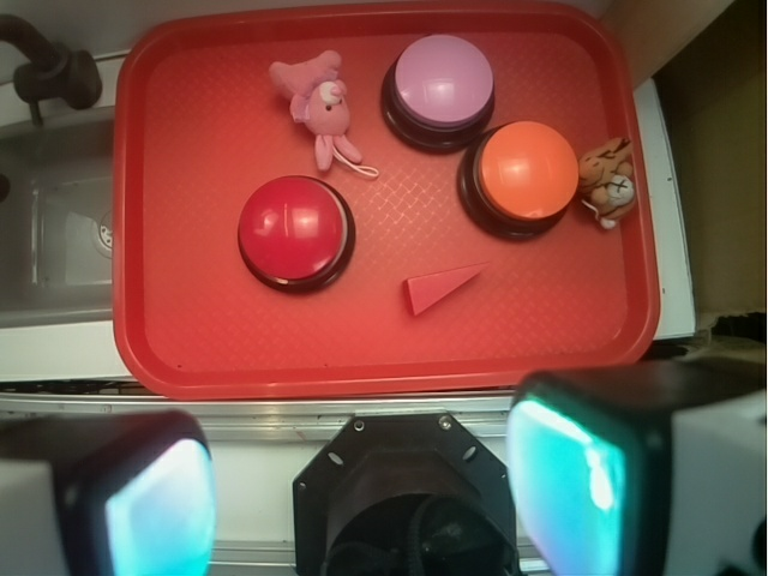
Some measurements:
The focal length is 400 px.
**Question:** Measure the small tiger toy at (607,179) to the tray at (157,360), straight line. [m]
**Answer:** About 0.357 m

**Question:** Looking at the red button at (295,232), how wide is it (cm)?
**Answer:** About 8.2 cm

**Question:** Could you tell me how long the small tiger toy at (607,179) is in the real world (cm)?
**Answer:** About 6.4 cm

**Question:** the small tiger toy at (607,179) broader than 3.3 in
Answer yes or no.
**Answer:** No

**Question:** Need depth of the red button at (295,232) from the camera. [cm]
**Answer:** About 27.1 cm

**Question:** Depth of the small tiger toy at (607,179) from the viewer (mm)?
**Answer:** About 276 mm

